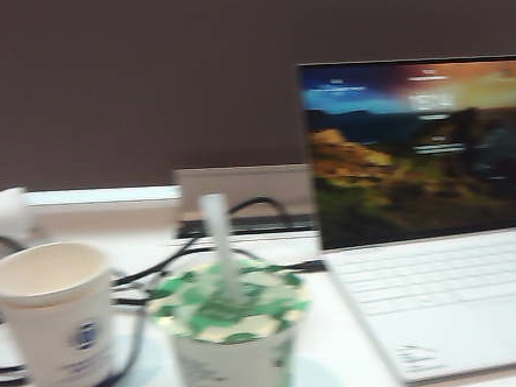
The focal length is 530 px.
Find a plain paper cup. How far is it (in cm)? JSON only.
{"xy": [50, 316], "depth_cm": 31.5}
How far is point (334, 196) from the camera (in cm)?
55.9
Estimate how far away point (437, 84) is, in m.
0.583
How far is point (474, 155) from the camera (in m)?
0.595
